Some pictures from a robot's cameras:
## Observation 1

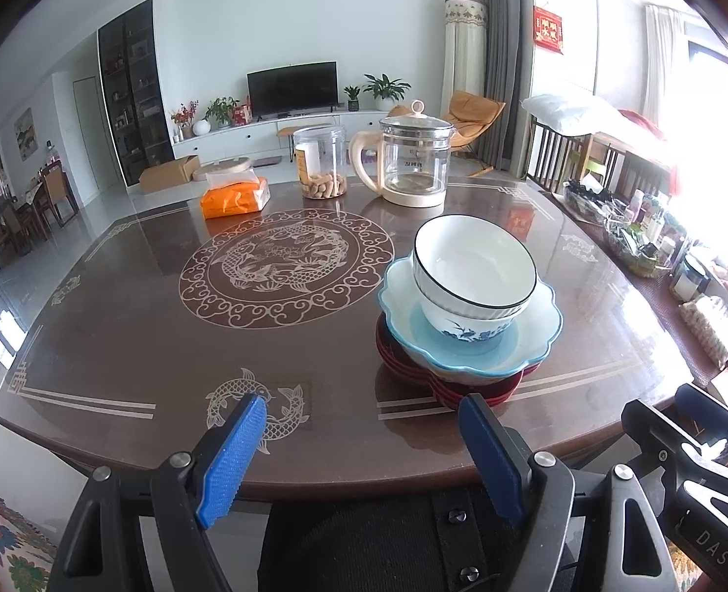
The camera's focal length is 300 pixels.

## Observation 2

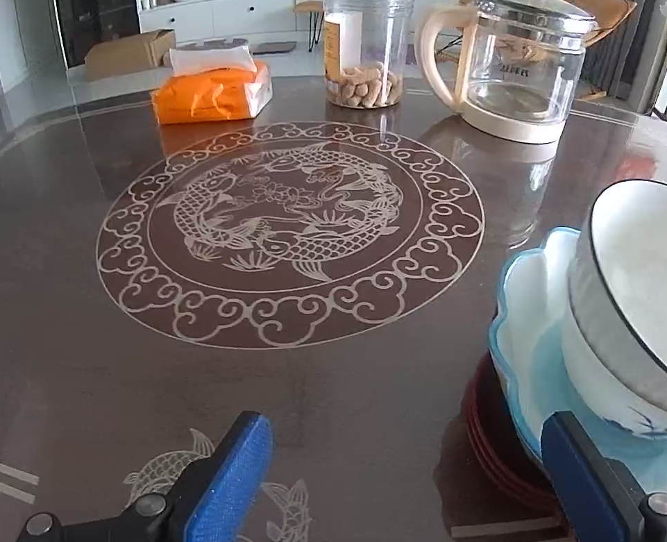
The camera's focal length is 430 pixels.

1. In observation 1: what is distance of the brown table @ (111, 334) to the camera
roughly 35.4 cm
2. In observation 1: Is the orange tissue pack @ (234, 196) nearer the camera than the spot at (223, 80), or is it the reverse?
the orange tissue pack @ (234, 196)
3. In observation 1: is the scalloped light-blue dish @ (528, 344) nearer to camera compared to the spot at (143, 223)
yes
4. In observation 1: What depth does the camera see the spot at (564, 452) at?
roughly 23.5 cm
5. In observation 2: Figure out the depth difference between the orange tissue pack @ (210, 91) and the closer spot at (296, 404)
roughly 26.6 cm
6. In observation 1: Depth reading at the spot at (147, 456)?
roughly 22.5 cm
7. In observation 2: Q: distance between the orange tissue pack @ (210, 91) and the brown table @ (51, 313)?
roughly 34.1 cm
